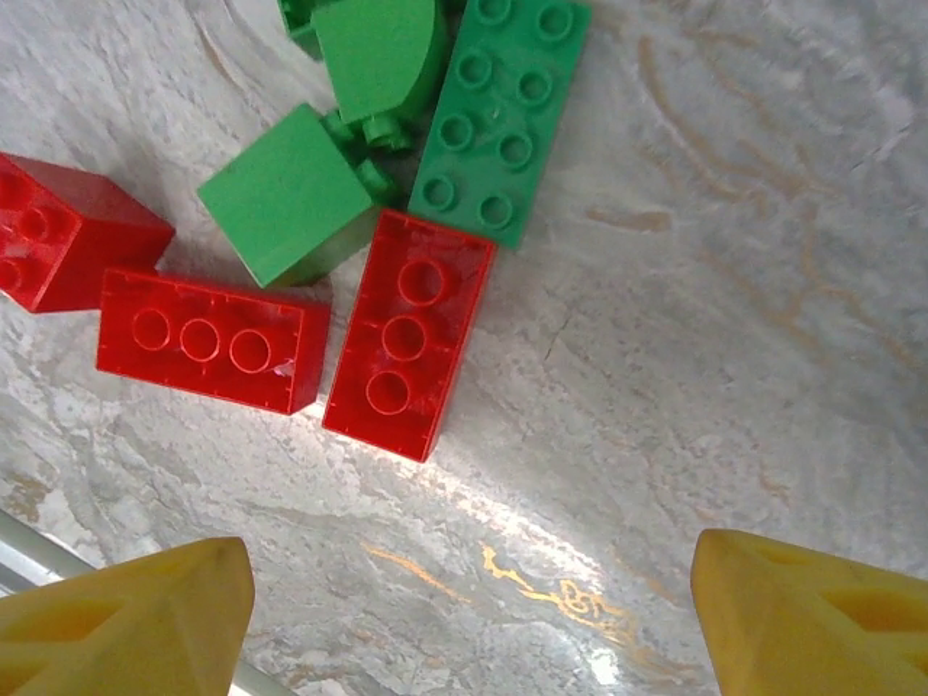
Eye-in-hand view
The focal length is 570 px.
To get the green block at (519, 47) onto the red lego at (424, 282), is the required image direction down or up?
down
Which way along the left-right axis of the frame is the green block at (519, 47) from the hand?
right
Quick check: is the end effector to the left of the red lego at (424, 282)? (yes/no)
no
